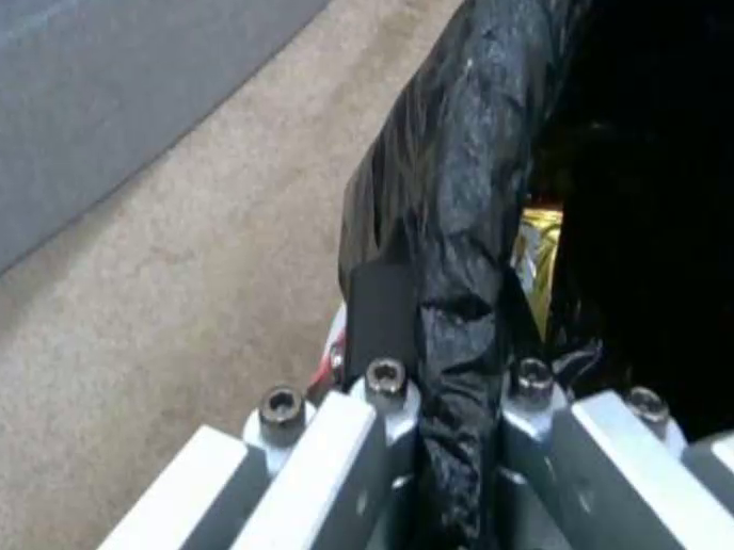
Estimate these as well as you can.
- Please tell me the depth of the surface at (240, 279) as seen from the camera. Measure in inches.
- 20.4 inches.
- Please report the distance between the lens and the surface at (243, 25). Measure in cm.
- 59.1 centimeters.
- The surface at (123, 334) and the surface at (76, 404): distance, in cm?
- 5.9 centimeters.
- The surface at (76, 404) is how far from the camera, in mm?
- 449 millimeters.
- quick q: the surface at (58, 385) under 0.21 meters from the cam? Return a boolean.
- False
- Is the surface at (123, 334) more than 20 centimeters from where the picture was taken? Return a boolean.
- True
